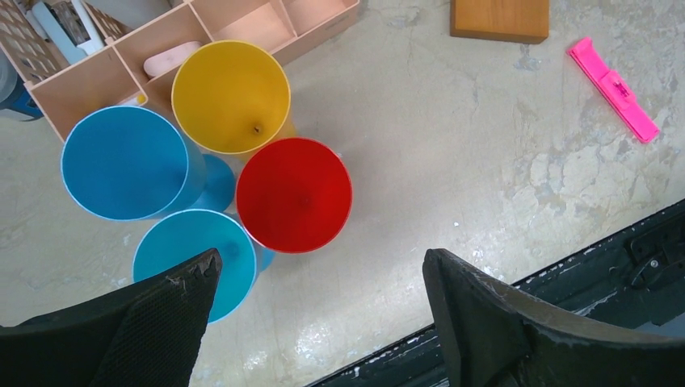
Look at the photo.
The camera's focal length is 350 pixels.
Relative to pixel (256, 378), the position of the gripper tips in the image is higher.
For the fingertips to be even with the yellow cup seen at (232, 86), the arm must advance 19 centimeters.
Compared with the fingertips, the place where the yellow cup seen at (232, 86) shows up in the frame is higher.
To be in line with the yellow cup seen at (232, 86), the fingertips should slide 9 centimeters to the left.
